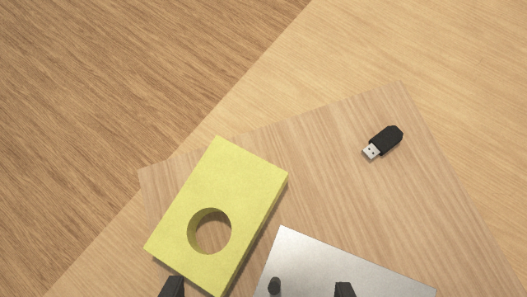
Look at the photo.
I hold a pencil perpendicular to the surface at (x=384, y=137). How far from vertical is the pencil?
1 degree.
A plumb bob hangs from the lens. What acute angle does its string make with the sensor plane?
70 degrees.
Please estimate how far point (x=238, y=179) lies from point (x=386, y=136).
14 cm.
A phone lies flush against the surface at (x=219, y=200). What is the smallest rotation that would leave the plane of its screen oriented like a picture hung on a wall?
90 degrees.
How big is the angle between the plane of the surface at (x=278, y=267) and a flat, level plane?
0 degrees.
